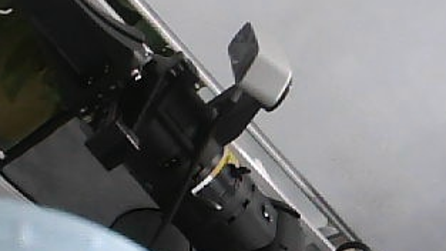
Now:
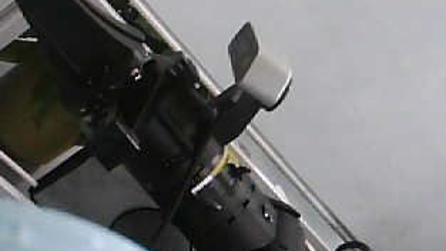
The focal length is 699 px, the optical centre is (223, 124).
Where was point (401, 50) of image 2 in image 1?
[376, 14]
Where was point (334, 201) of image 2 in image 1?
[310, 171]
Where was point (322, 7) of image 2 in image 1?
out of view
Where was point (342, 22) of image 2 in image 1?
out of view
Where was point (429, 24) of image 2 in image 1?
out of view
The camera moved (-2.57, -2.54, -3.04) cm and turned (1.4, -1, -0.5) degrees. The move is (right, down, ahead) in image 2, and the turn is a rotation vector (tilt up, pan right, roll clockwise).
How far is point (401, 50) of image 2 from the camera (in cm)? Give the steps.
Match in image 1: (376, 14)
Lens distortion: small
Corrected for the turn = (376, 14) rotated by (-1.4, 1, 0.5) degrees = (389, 32)
Parallax in y = 32 - 50 = -18 px
Pixels from centre = 32 - 124 = -92 px
Depth = (focal length * move down - pixels from centre * move ahead) / parallax = (699 * (-2.54) - (-92) * (-3.04)) / (-18) = (-1775.46 - 279.68) / (-18) = -2055.14 / (-18) = 114.2 cm
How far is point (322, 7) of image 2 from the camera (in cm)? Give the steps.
Match in image 1: out of view, so can't triangulate
Depth by eye ~ 109.3 cm
